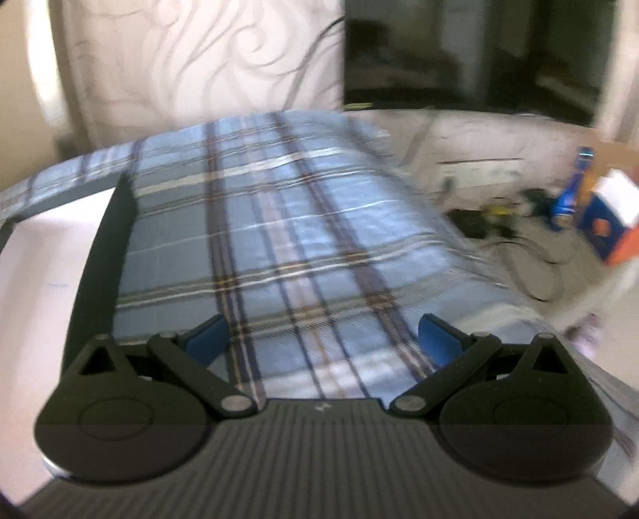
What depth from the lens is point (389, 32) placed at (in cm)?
35.9

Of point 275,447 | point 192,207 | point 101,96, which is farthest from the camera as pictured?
point 101,96

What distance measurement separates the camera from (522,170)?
771 millimetres

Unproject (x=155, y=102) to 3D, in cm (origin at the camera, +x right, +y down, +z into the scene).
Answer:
(-29.3, -25.2, 41.0)

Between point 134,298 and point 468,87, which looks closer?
point 134,298

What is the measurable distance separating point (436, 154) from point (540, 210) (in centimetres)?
49.9

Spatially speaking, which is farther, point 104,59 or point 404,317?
point 104,59

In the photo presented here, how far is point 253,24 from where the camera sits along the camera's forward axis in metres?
0.372

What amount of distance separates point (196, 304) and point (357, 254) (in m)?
0.110

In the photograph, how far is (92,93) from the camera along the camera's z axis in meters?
0.345

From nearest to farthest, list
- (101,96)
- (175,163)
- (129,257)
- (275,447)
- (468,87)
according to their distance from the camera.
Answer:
(275,447) → (129,257) → (175,163) → (101,96) → (468,87)

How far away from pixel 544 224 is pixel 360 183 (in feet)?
2.971

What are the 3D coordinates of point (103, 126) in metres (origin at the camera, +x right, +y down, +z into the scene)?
(-0.404, -0.220, 0.396)

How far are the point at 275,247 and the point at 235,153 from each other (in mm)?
152

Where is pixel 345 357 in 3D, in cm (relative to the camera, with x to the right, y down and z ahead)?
(1.1, 5.7, 14.4)

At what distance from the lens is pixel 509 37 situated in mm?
389

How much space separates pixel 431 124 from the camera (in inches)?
23.20

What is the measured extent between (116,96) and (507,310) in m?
0.604

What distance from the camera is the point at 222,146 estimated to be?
312mm

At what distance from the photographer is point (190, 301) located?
0.169m

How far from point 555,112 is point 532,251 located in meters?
0.411

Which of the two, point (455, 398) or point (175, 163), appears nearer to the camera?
point (455, 398)

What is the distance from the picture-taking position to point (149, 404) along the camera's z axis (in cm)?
4.9
